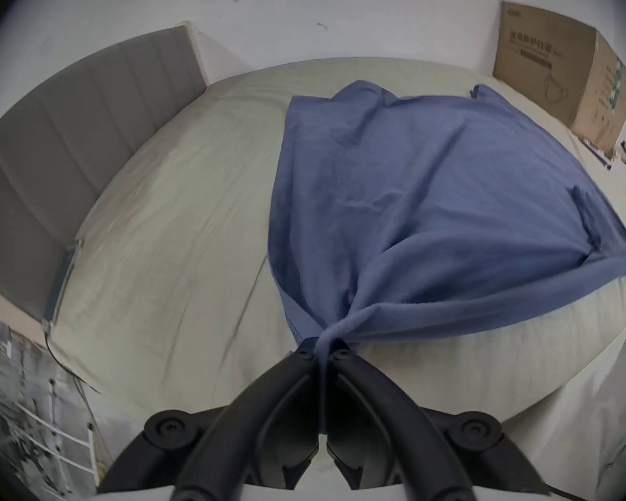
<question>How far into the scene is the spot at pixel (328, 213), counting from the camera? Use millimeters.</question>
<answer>194</answer>
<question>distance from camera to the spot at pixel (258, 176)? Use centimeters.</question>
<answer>25.6</answer>
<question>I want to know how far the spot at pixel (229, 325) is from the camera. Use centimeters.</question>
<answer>15.7</answer>
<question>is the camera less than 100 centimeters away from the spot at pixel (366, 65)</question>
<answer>yes</answer>
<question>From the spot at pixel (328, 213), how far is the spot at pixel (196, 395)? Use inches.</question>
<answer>7.4</answer>
